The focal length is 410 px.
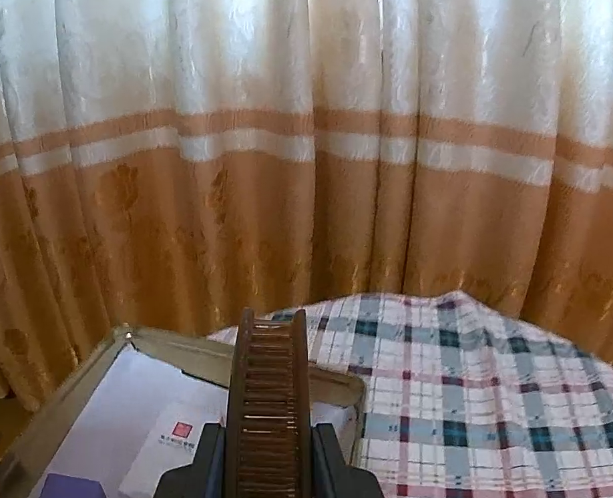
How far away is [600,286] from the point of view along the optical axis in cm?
58.7

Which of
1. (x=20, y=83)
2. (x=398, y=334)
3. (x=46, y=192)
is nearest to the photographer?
(x=398, y=334)

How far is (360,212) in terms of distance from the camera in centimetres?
56.0

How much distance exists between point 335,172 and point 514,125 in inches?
9.75

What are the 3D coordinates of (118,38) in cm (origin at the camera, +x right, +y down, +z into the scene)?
(-27.0, -33.8, 52.4)

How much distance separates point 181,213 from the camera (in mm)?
681

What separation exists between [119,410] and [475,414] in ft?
0.91

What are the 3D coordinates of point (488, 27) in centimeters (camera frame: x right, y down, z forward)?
(22.8, -28.6, 42.2)

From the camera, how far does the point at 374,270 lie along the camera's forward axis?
1.942 ft

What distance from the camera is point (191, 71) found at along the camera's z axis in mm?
482

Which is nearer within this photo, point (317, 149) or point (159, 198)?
point (317, 149)

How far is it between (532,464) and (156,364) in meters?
0.30

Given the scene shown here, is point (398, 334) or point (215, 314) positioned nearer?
point (398, 334)

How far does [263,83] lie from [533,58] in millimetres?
356

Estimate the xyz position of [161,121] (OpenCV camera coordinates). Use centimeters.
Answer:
(-22.6, -21.6, 61.7)

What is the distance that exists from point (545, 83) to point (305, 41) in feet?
0.96

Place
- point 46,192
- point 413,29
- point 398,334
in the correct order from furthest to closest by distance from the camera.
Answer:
point 46,192
point 413,29
point 398,334

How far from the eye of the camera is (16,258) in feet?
2.40

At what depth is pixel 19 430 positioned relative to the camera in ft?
2.78

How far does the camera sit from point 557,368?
0.33 m

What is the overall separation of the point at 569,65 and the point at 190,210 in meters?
0.58

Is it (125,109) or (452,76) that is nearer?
(452,76)

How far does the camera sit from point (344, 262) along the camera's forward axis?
1.960 ft
